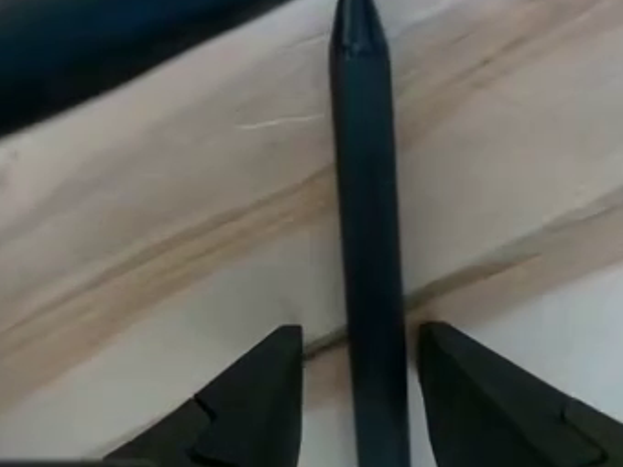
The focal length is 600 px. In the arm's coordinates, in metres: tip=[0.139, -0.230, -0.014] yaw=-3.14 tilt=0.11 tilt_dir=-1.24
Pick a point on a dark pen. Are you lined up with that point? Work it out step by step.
Dark pen: at (363, 244)
Going straight down, the gripper lands at: (366, 352)
Offset right in the image ≈ -0.001 m
Offset up in the image ≈ 0.022 m
Image right, in the arm's axes = (cos(yaw), sin(yaw)) = (cos(-3.14), sin(-3.14)) = (-1.000, -0.002)
Image up, in the arm's axes = (-sin(yaw), cos(yaw)) = (0.002, -1.000)
Move = offset right × image right + offset up × image up = -0.001 × (-1.000, -0.002) + 0.022 × (0.002, -1.000) = (0.001, -0.022) m
Goal = tip + move = (0.139, -0.230) + (0.001, -0.022) = (0.140, -0.252) m
Distance to move = √(0.001² + (-0.022)²) = 0.022 m
Lined up (within 0.02 m)? 0.022 ≥ 0.02, so no
